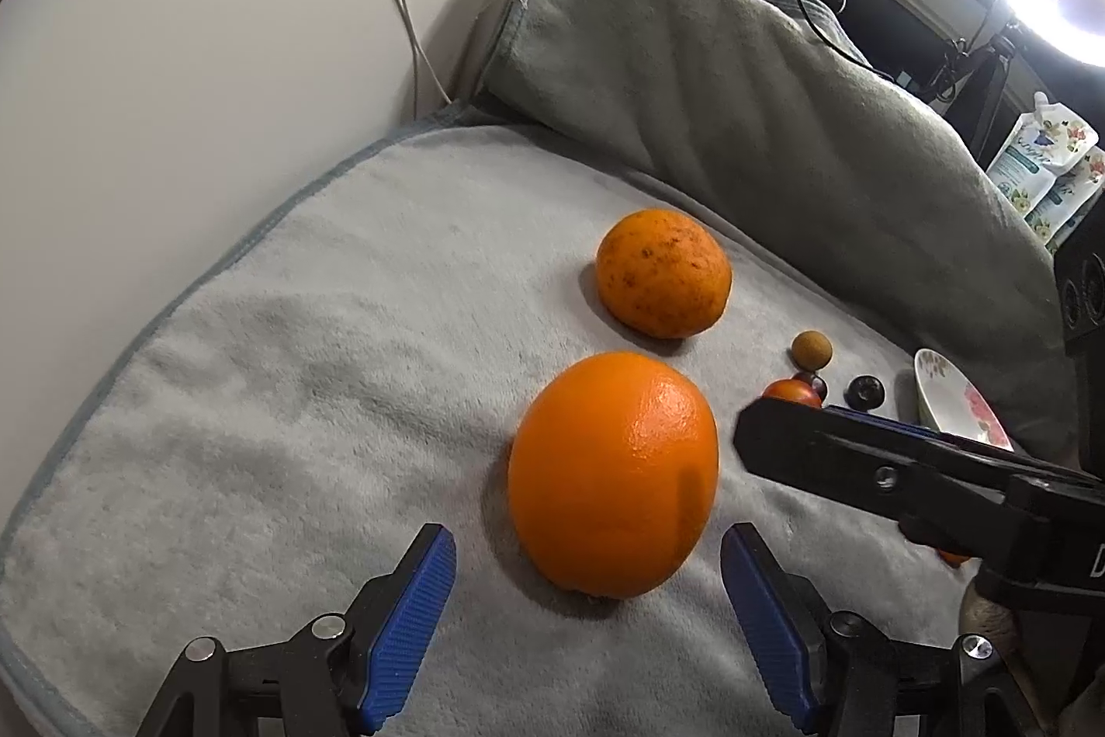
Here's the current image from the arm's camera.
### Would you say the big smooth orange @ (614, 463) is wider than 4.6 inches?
No

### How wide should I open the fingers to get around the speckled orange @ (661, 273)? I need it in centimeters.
7.0 centimeters

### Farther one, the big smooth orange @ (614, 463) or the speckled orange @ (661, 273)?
The speckled orange

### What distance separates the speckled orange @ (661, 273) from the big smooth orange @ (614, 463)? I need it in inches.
5.0 inches

